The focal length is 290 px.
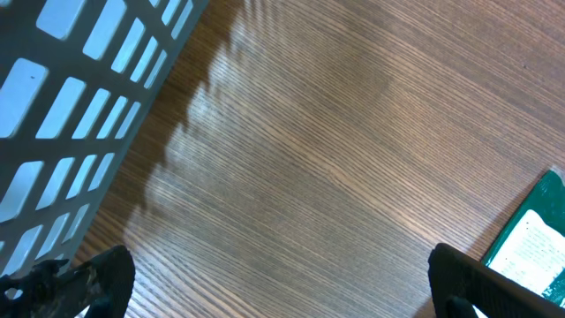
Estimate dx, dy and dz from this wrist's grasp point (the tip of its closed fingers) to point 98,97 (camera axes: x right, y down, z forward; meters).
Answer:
(-0.100, -0.068, 0.059)

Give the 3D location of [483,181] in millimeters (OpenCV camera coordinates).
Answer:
(171, 19, 242)

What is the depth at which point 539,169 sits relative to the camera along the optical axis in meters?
0.244

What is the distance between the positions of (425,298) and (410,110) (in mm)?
159

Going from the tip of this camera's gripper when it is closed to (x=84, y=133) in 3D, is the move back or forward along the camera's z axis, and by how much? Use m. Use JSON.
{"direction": "forward", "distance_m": 0.064}

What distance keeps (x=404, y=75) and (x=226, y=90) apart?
0.149 m

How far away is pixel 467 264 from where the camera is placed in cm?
7.5

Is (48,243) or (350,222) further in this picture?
(350,222)

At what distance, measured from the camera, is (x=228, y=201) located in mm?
234

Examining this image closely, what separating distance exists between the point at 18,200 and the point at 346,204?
207 mm

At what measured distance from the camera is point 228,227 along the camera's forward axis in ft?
0.768

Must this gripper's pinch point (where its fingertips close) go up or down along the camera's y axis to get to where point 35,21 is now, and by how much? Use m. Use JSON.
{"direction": "up", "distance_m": 0.082}

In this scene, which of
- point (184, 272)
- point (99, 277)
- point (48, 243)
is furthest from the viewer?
point (184, 272)

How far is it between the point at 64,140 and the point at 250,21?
16.1 centimetres

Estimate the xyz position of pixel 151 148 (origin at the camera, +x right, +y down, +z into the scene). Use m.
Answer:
(-0.107, -0.009, 0.232)

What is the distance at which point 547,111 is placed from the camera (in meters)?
0.244

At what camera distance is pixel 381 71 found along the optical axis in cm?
23.9

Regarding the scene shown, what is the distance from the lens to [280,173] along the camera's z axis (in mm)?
236

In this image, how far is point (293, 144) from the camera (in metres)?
0.236

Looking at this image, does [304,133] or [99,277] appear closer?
[99,277]

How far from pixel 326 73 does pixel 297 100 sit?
33 millimetres

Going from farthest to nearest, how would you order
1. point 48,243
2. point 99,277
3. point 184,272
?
point 184,272, point 48,243, point 99,277

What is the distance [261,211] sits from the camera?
0.771ft

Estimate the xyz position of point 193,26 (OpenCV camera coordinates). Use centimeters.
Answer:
(-7.3, -10.9, 23.2)

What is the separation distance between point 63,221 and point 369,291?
0.765ft

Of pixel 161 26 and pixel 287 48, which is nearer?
pixel 161 26

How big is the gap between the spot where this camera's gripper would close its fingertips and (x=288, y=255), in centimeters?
14.8
